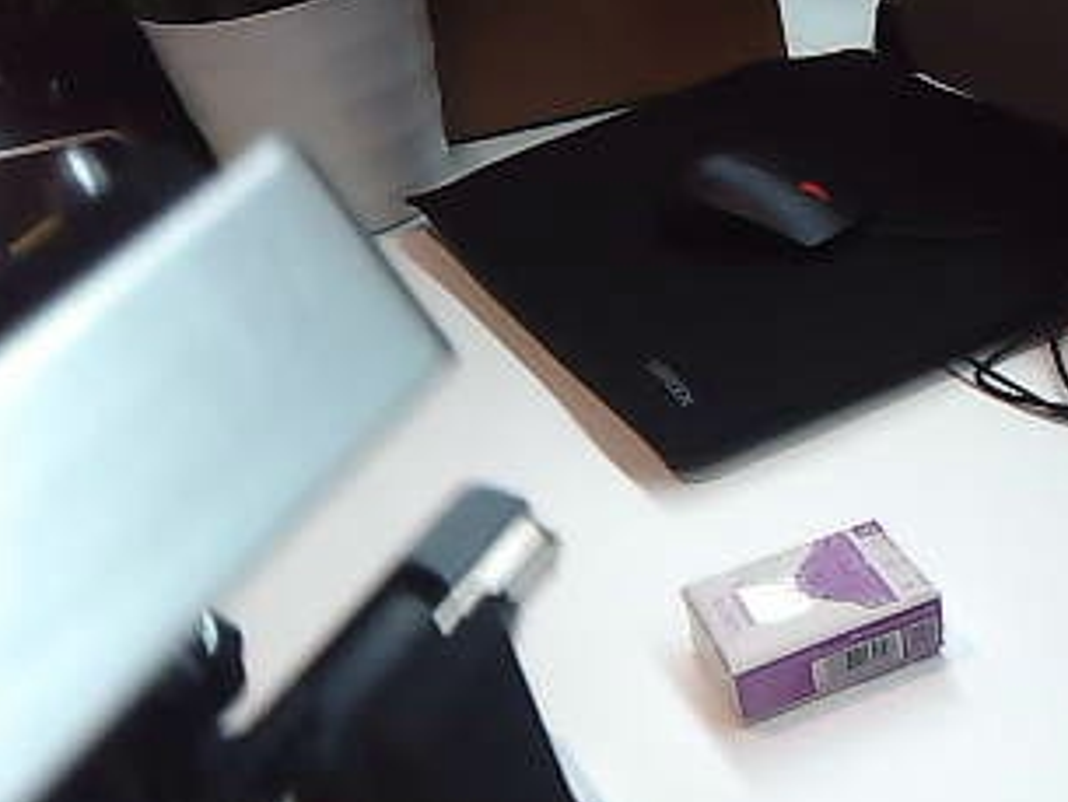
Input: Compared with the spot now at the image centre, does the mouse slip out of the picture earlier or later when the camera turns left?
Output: earlier
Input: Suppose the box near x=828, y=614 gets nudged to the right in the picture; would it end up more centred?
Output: no
